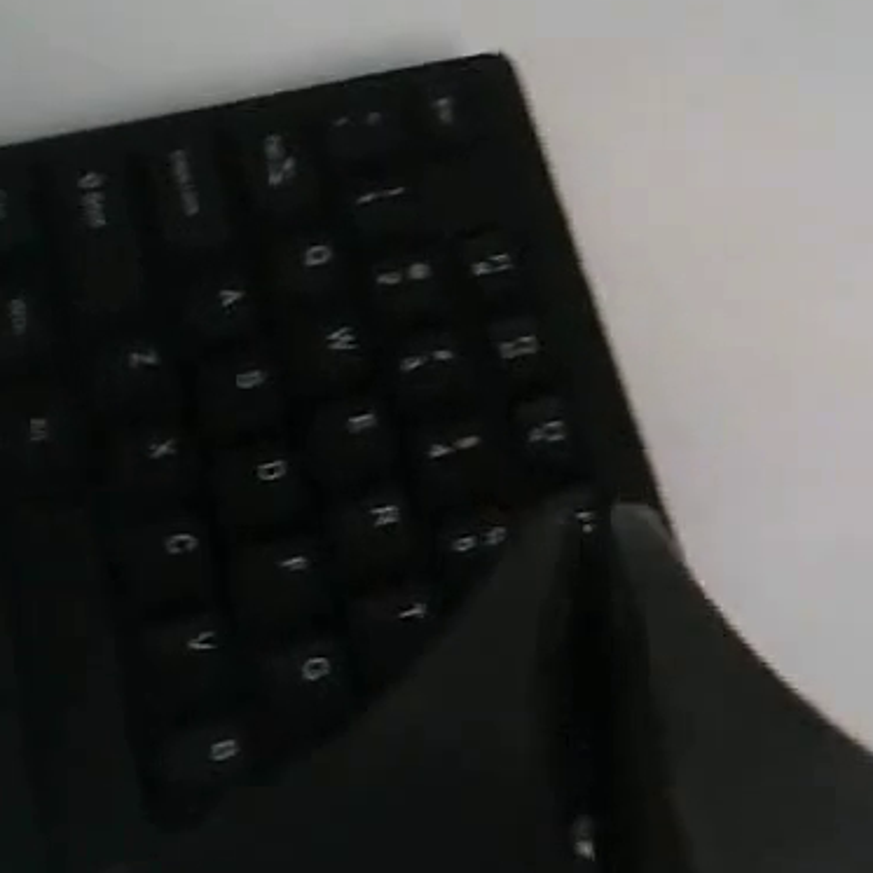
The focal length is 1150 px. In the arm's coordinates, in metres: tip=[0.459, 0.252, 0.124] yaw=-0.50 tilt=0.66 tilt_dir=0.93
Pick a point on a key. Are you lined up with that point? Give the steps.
Key: pixel (186, 181)
Going straight down, the gripper lands at: (501, 661)
Offset right in the picture ~ -0.070 m
Offset up in the picture ~ 0.095 m
Picture right, in the arm's axes = (cos(yaw), sin(yaw)) = (cos(-0.50), sin(-0.50)) = (0.878, -0.479)
Picture up, in the arm's axes = (-sin(yaw), cos(yaw)) = (0.479, 0.878)
Move = offset right * picture right + offset up * picture up = -0.070 * (0.878, -0.479) + 0.095 * (0.479, 0.878) = (-0.016, 0.117) m
Goal = tip + move = (0.459, 0.252) + (-0.016, 0.117) = (0.443, 0.369) m
Distance to move = sqrt((-0.016)**2 + 0.117**2) = 0.118 m
Lined up (within 0.02 m)? 0.118 >= 0.02, so no
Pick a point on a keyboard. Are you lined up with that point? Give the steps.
Keyboard: pixel (242, 368)
Going straight down, the gripper lands at: (501, 661)
Offset right in the picture ~ -0.054 m
Offset up in the picture ~ 0.055 m
Picture right, in the arm's axes = (cos(yaw), sin(yaw)) = (cos(-0.50), sin(-0.50)) = (0.878, -0.479)
Picture up, in the arm's axes = (-sin(yaw), cos(yaw)) = (0.479, 0.878)
Move = offset right * picture right + offset up * picture up = -0.054 * (0.878, -0.479) + 0.055 * (0.479, 0.878) = (-0.021, 0.074) m
Goal = tip + move = (0.459, 0.252) + (-0.021, 0.074) = (0.438, 0.326) m
Distance to move = sqrt((-0.021)**2 + 0.074**2) = 0.077 m
Lined up (within 0.02 m)? 0.077 >= 0.02, so no
